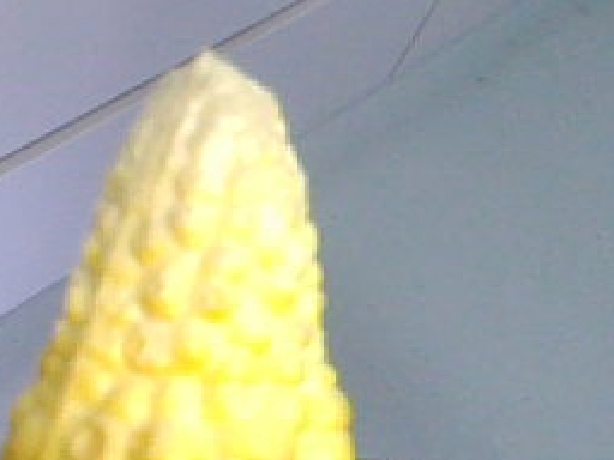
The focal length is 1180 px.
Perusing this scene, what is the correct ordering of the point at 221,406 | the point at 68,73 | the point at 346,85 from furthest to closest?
the point at 346,85 → the point at 68,73 → the point at 221,406

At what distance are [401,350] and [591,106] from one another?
56.7cm

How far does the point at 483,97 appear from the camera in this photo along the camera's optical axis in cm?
179.9

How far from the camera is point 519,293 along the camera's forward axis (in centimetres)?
164.1

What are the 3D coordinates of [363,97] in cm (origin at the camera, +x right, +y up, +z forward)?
(7.5, 18.0, 161.2)

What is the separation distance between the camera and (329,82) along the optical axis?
1.447 metres

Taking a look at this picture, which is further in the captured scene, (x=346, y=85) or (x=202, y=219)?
(x=346, y=85)

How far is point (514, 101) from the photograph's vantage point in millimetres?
1817

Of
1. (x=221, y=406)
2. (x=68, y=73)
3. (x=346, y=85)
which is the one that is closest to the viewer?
(x=221, y=406)

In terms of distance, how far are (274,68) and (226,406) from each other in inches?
46.04

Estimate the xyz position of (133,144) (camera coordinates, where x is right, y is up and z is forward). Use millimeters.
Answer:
(-17, 9, 116)

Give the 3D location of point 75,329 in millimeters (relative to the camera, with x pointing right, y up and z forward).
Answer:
(-22, -9, 111)

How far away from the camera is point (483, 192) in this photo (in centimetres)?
170.8

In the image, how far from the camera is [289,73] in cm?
130.7

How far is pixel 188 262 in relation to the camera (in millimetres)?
106

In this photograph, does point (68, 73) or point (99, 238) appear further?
point (68, 73)

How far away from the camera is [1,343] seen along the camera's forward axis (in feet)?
4.432

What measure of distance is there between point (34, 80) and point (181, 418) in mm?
807

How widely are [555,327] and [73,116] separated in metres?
0.865

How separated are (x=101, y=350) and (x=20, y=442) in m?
0.013

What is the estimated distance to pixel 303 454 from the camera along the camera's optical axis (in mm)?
108
